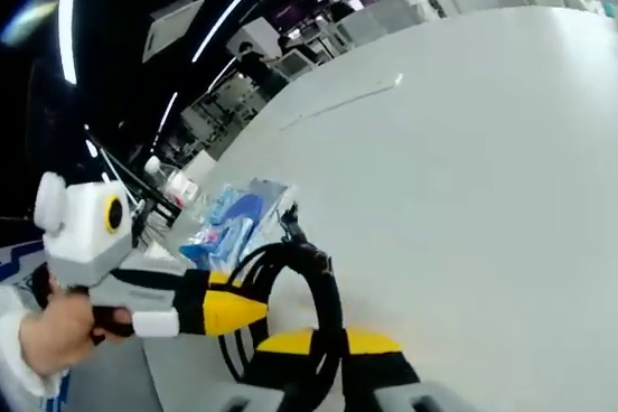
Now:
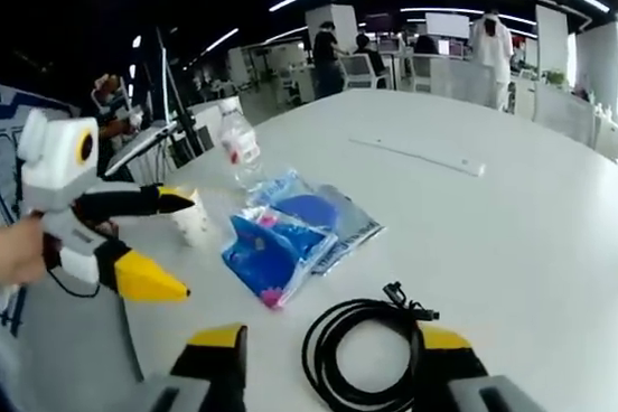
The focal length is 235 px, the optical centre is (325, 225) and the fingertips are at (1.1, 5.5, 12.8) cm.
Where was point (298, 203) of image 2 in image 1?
[234, 209]
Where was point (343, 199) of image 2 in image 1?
[263, 184]
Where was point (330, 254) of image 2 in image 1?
[249, 238]
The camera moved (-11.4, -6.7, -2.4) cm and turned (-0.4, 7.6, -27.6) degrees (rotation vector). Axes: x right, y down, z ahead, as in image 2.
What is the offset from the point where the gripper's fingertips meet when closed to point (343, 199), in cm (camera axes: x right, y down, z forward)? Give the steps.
Match in image 1: (263, 184)
Lens distortion: small
Corrected for the turn = (263, 184) rotated by (0.4, -7.6, 27.6) degrees = (257, 148)
Parallax in x = 257 − 343 = -86 px
Pixels from centre = 257 − 325 = -68 px
Depth = (focal length × move right − pixels from centre × move ahead) ÷ parallax = (235 × (-11.4) − (-68) × (-2.4)) ÷ (-86) = (-2679 − 163.2) ÷ (-86) = -2842.2 ÷ (-86) = 33.0 cm
Right of the camera = (x − centre x) × depth ÷ focal length = (343 − 325) × 33.0 ÷ 235 = 2.5 cm
Down from the camera = (y − centre y) × depth ÷ focal length = (199 − 225) × 33.0 ÷ 235 = -3.7 cm
From the fingertips = (right, down, depth) − fingertips = (2.5, -3.7, 33.0) − (1.1, 5.5, 12.8) = (1.4, -9.2, 20.2) cm
Between the fingers? no
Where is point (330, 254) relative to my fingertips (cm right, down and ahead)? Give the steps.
Match in image 1: (249, 238)
Lens distortion: small
Corrected for the turn = (249, 238) rotated by (0.4, -7.6, 27.6) degrees = (217, 191)
Parallax in x = 217 − 330 = -113 px
Pixels from centre = 217 − 325 = -108 px
Depth = (focal length × move right − pixels from centre × move ahead) ÷ parallax = (235 × (-11.4) − (-108) × (-2.4)) ÷ (-113) = (-2679 − 259.2) ÷ (-113) = -2938.2 ÷ (-113) = 26.0 cm
Right of the camera = (x − centre x) × depth ÷ focal length = (330 − 325) × 26.0 ÷ 235 = 0.6 cm
Down from the camera = (y − centre y) × depth ÷ focal length = (254 − 225) × 26.0 ÷ 235 = 3.2 cm
From the fingertips = (right, down, depth) − fingertips = (0.6, 3.2, 26.0) − (1.1, 5.5, 12.8) = (-0.5, -2.3, 13.2) cm
Between the fingers? no
